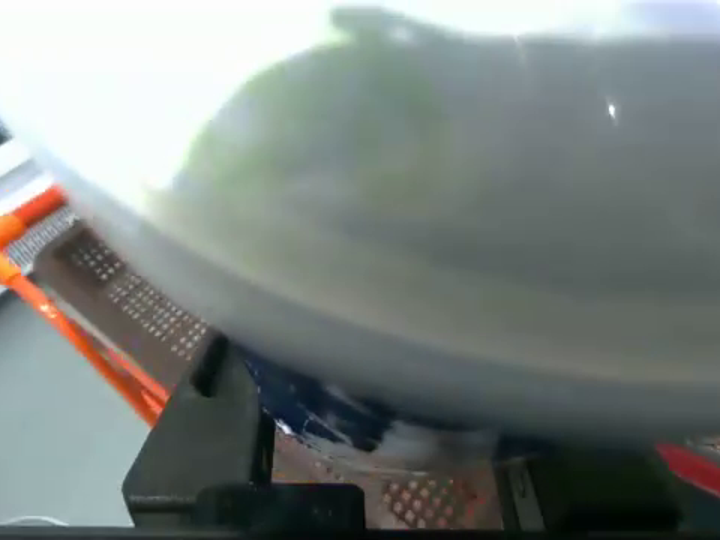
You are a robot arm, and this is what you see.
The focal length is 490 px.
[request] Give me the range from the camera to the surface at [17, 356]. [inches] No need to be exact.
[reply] I'd estimate 53 inches.
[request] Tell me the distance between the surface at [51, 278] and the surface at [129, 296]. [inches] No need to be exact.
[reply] They're about 3 inches apart.
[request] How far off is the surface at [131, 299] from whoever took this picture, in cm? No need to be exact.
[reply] 52 centimeters from the camera.
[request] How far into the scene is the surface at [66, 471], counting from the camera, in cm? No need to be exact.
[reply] Close to 115 centimeters.
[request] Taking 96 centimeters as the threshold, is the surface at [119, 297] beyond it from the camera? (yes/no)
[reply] No.
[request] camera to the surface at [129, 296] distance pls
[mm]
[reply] Its depth is about 526 millimeters.
